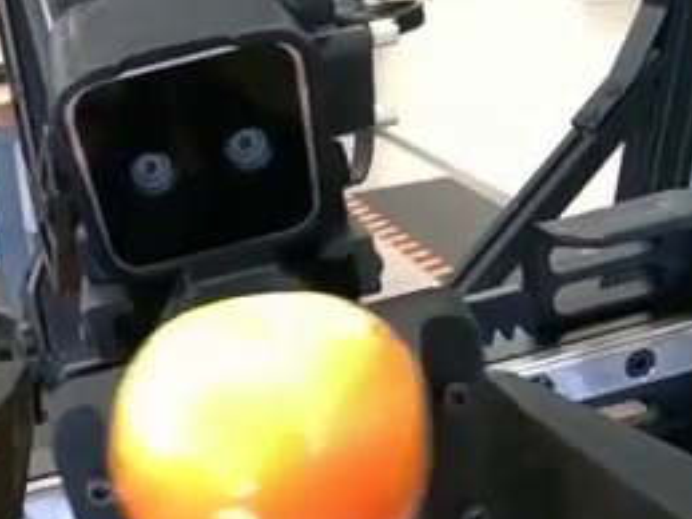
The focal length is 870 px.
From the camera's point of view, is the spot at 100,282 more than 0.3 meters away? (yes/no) no
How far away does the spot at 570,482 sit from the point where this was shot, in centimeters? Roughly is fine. approximately 9 centimeters
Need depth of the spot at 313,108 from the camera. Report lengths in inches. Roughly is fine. approximately 6 inches
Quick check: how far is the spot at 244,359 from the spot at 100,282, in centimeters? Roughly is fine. approximately 9 centimeters
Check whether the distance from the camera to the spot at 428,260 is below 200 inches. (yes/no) yes
